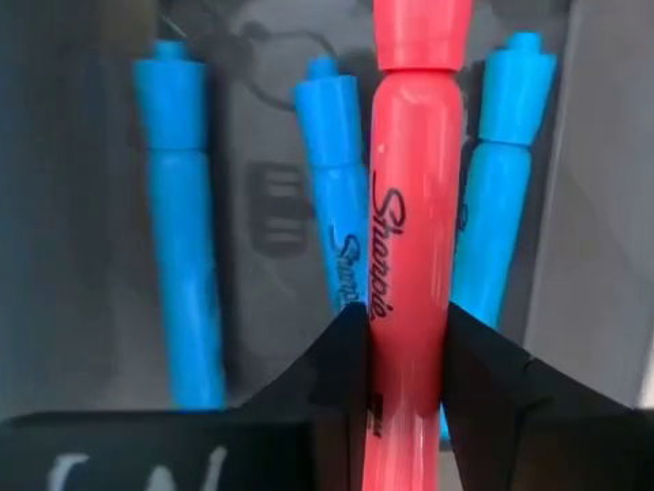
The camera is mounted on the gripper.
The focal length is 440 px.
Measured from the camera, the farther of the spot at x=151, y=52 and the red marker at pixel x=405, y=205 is the spot at x=151, y=52.
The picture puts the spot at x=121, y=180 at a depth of 0.151 metres.
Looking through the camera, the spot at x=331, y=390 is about 0.063 metres away.
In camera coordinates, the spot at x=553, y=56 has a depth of 0.115 metres.
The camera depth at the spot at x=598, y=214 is 0.138 metres.
